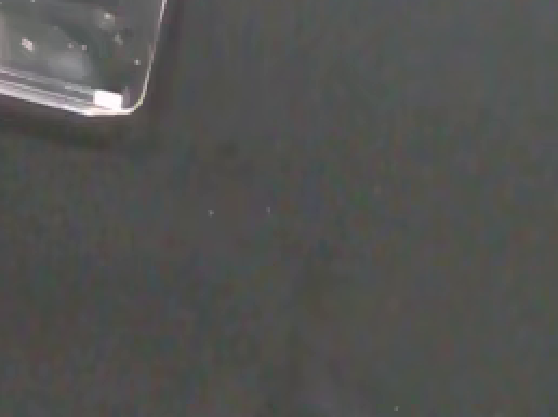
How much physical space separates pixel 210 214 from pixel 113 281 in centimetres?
3.0

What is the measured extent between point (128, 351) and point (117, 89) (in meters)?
0.07

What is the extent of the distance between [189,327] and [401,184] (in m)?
0.07

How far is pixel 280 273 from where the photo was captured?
33.9cm

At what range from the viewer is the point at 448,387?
344 millimetres

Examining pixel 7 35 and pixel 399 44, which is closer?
pixel 7 35

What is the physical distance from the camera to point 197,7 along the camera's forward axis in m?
0.35

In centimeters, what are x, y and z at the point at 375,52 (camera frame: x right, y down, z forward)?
(2.6, -4.2, 35.6)

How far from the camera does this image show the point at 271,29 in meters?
0.35

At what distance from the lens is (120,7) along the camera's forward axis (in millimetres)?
340

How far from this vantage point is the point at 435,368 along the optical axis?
1.130 ft

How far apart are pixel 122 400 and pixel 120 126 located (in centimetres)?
6.9

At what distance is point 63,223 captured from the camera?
12.92 inches

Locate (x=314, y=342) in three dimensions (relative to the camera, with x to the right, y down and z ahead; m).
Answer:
(0.009, 0.033, 0.338)

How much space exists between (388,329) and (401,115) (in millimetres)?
57

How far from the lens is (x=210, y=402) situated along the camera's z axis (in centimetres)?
32.9

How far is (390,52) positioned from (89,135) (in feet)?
0.28

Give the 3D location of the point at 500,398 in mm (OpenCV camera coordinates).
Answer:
(55, 47, 347)

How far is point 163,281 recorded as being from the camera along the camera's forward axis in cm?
33.2
